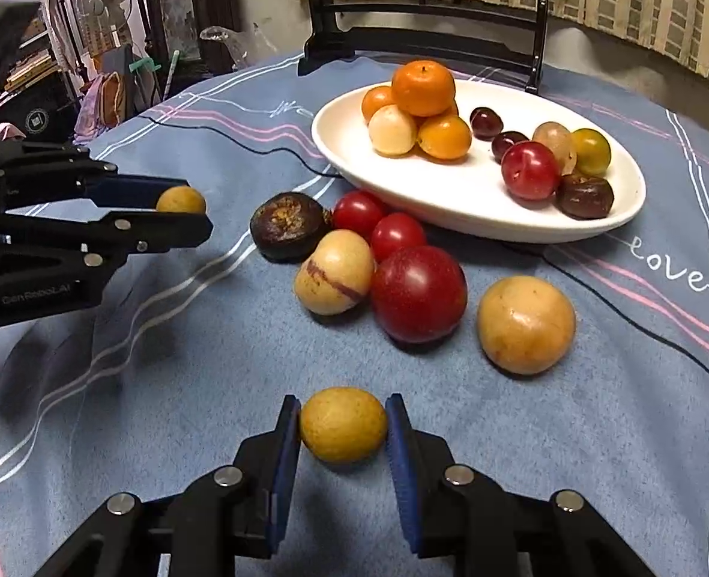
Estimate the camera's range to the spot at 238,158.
About 296 millimetres.
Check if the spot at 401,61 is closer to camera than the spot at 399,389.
nope
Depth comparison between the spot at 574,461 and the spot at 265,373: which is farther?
the spot at 265,373
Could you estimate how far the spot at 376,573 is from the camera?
96 millimetres, roughly.
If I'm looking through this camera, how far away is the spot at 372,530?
About 107 millimetres from the camera.
